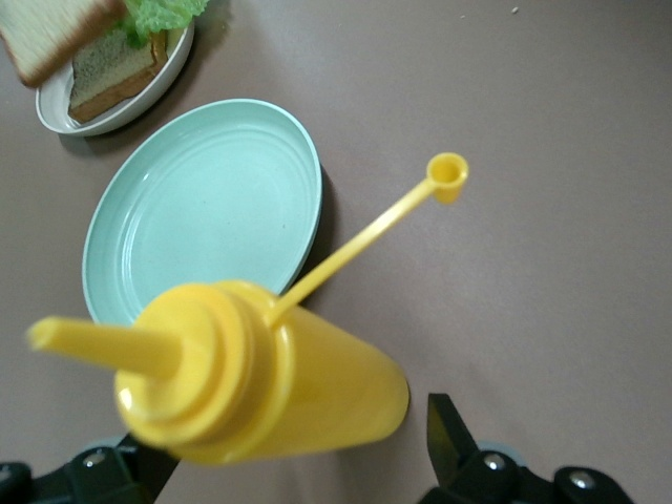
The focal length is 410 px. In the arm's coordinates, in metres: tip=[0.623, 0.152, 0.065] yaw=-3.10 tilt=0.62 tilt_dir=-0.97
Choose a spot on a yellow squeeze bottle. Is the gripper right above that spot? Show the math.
Yellow squeeze bottle: pixel (263, 377)
Where the gripper would land: (311, 401)
Error right in the picture ≈ 0.022 m (measured in the arm's xy plane; from this camera angle, the point appears left of the landing spot)
Error up in the picture ≈ 0.001 m
Picture right, in the arm's axes = (cos(yaw), sin(yaw)) = (cos(-3.10), sin(-3.10)) = (-0.999, -0.042)
Picture up, in the arm's axes = (-sin(yaw), cos(yaw)) = (0.042, -0.999)
Move = error right × picture right + error up × picture up = 0.022 × (-0.999, -0.042) + 0.001 × (0.042, -0.999) = (-0.022, -0.002) m
New position = tip + move = (0.623, 0.152) + (-0.022, -0.002) = (0.601, 0.150) m
Distance to move = √((-0.022)² + (-0.002)²) = 0.022 m
Lined up (within 0.02 m)? 0.022 ≥ 0.02, so no
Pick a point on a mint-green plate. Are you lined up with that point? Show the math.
Mint-green plate: pixel (200, 210)
Where the gripper would land: (311, 401)
Error right in the picture ≈ -0.122 m
Error up in the picture ≈ 0.143 m
Picture right, in the arm's axes = (cos(yaw), sin(yaw)) = (cos(-3.10), sin(-3.10)) = (-0.999, -0.042)
Picture up, in the arm's axes = (-sin(yaw), cos(yaw)) = (0.042, -0.999)
Move = error right × picture right + error up × picture up = -0.122 × (-0.999, -0.042) + 0.143 × (0.042, -0.999) = (0.128, -0.138) m
New position = tip + move = (0.623, 0.152) + (0.128, -0.138) = (0.751, 0.014) m
Distance to move = √(0.128² + (-0.138)²) = 0.188 m
Lined up (within 0.02 m)? 0.188 ≥ 0.02, so no
